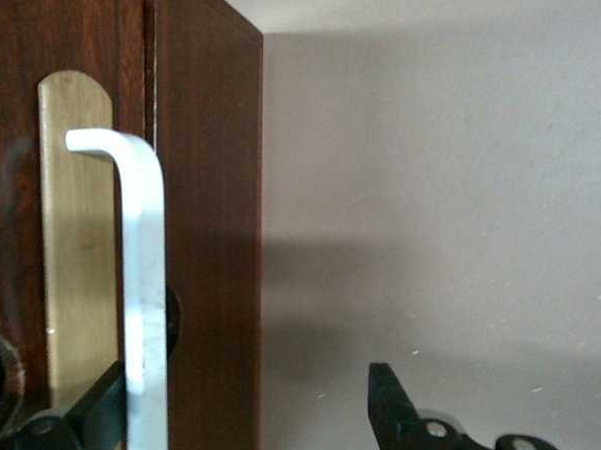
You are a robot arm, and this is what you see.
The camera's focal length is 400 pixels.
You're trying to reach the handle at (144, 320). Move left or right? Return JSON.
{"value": "left"}

